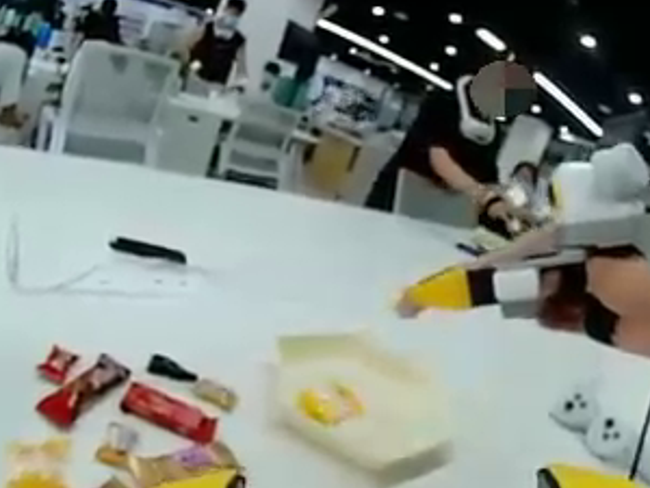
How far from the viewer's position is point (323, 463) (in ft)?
1.232

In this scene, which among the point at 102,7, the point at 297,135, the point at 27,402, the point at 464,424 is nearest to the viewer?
the point at 27,402

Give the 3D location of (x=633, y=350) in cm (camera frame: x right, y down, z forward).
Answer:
(22.8, 7.9, 28.0)

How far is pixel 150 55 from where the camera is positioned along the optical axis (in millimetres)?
1788

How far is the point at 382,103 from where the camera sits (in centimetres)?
542.4

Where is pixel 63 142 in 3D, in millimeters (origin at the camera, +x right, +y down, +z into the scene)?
(-1098, -424, 1665)

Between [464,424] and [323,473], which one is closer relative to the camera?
[323,473]

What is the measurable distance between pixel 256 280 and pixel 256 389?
26.7cm

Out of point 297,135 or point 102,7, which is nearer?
point 297,135

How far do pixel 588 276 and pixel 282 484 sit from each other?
0.933ft

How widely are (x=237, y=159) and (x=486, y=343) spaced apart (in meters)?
2.584

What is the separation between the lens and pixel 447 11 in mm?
5006

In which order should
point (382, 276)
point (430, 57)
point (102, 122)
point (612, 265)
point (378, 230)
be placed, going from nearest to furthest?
point (612, 265) → point (382, 276) → point (378, 230) → point (102, 122) → point (430, 57)

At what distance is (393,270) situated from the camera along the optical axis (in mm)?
982

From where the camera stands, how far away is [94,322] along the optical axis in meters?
0.449

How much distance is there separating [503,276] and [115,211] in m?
0.675

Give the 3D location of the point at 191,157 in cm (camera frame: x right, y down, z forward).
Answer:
(-86.6, -55.6, 284.7)

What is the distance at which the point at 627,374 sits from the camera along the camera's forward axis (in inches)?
32.83

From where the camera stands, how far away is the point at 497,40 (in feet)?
16.487

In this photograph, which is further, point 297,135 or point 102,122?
point 297,135

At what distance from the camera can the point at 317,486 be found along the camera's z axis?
344mm

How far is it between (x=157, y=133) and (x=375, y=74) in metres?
4.005

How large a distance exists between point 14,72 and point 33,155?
1240 mm
